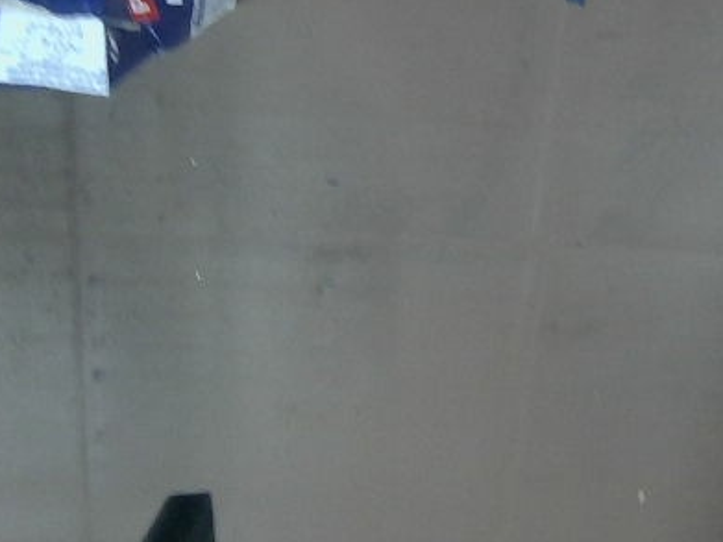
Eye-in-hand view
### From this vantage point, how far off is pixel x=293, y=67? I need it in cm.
42.6 centimetres or so.

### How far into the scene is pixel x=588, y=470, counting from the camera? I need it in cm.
I'd estimate 52.9 centimetres.

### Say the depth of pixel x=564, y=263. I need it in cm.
Pixel x=564, y=263 sits about 47.2 centimetres away.

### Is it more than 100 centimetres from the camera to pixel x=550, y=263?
No.

